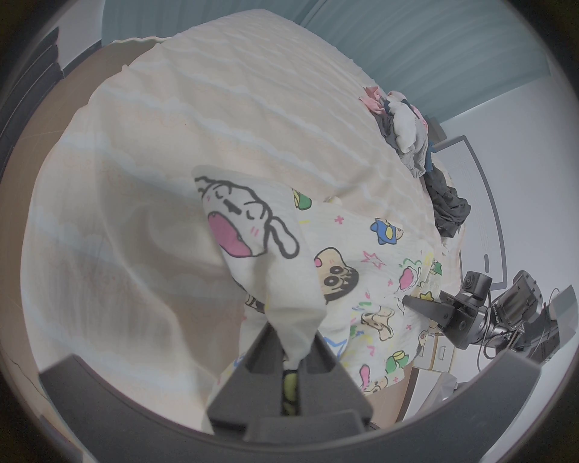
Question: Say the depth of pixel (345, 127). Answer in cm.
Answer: ~25.1 centimeters

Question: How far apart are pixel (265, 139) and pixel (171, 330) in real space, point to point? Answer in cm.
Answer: ~18.7 centimeters

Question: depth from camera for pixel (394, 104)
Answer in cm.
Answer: ~33.8 centimeters

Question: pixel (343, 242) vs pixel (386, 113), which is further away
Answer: pixel (386, 113)

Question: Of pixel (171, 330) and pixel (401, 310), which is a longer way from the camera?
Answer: pixel (401, 310)

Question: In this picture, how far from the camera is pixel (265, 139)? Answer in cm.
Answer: ~15.4 centimeters

